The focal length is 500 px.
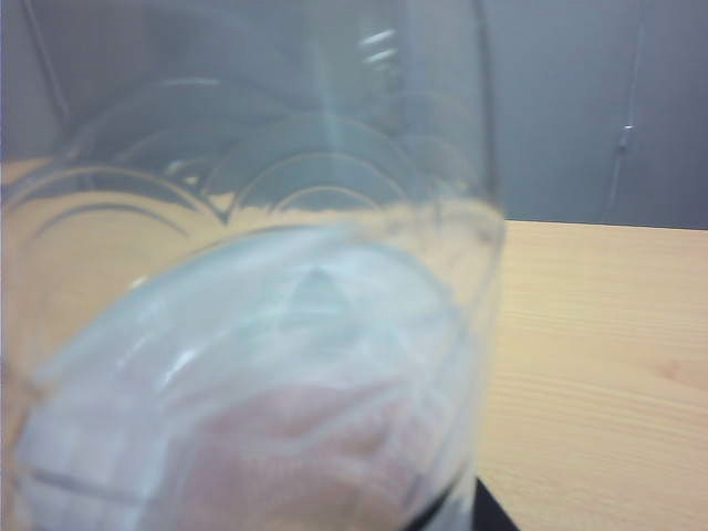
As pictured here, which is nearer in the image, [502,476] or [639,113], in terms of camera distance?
[502,476]

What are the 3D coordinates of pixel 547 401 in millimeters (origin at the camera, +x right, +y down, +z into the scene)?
(92, 68, 250)

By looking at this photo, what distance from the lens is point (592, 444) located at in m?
0.224

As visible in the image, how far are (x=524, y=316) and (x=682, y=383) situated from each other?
91 millimetres

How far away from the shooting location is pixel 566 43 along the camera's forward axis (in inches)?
55.14

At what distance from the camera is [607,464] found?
213 mm

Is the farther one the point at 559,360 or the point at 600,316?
the point at 600,316

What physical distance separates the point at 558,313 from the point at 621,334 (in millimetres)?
38

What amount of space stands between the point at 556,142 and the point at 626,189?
9.53 inches

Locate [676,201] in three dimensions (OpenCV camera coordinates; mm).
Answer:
(896, -176, 1433)

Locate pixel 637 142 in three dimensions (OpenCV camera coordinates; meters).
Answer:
(0.775, -0.340, 1.413)

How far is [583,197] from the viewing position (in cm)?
152.9

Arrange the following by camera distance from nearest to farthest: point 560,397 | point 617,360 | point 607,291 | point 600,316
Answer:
point 560,397
point 617,360
point 600,316
point 607,291

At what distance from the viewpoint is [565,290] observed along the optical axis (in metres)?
0.341

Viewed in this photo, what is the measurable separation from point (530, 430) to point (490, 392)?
30mm

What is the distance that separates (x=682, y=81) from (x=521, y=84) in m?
0.407

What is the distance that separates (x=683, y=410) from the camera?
23.5 centimetres

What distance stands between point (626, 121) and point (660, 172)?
17.3 centimetres

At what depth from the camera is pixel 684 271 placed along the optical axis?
348 millimetres

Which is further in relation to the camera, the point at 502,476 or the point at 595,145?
the point at 595,145

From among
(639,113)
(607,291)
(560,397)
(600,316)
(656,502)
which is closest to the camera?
(656,502)

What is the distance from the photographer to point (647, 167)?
142.7 cm

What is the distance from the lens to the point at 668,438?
22.2 cm
